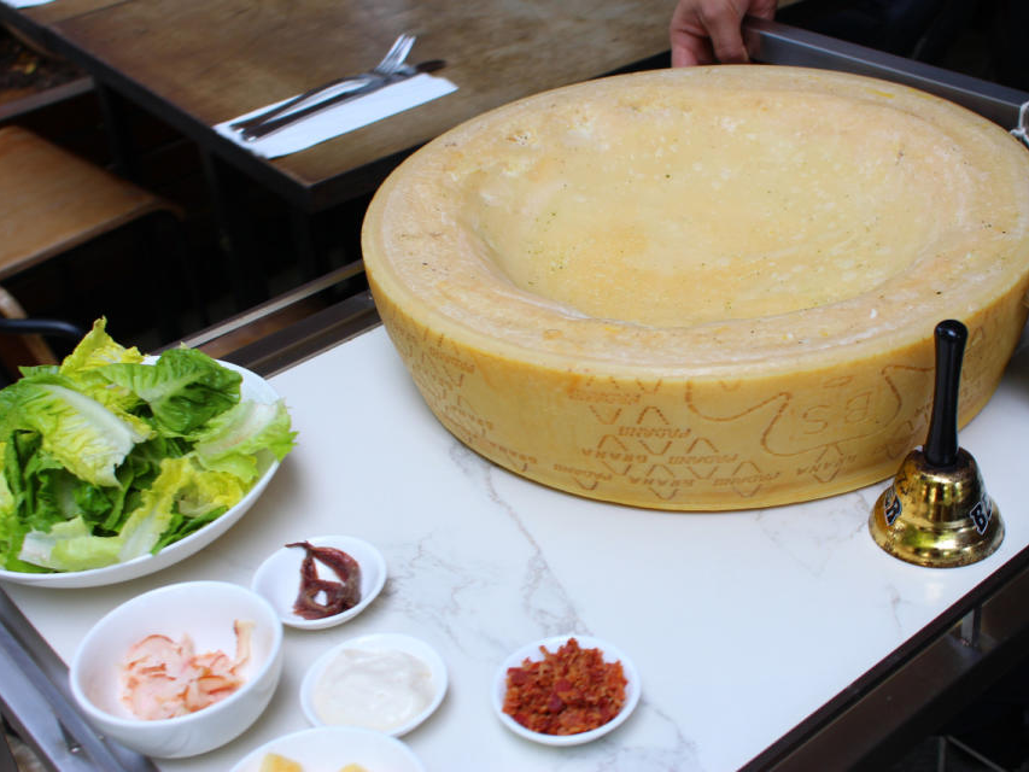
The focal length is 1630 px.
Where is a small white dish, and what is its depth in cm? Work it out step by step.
Pixel: (206, 635)
Edges: (76, 702), (281, 630)
Size in the image = √((281 - 76)² + (702 - 630)²) = 217 px
Actual size ≈ 11.7 cm
Distance = focal length · actual size / size in the image = 1630 · 11.7 / 217 = 87.9 cm
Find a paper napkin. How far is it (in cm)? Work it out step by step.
Pixel: (340, 116)
Edges: (232, 140), (454, 85)
Size in the image = √((454 - 232)² + (140 - 85)²) = 229 px
Actual size ≈ 18.3 cm
Distance = focal length · actual size / size in the image = 1630 · 18.3 / 229 = 130.3 cm
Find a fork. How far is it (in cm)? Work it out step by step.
Pixel: (369, 75)
Edges: (234, 128), (415, 41)
Size in the image = √((415 - 234)² + (128 - 41)²) = 201 px
Actual size ≈ 17.0 cm
Distance = focal length · actual size / size in the image = 1630 · 17.0 / 201 = 137.9 cm
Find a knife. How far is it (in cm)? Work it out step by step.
Pixel: (337, 100)
Edges: (243, 136), (443, 62)
Size in the image = √((443 - 243)² + (136 - 62)²) = 213 px
Actual size ≈ 17.0 cm
Distance = focal length · actual size / size in the image = 1630 · 17.0 / 213 = 130.1 cm
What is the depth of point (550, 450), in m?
0.972
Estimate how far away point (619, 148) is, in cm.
115.2
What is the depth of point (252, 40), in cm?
146.5
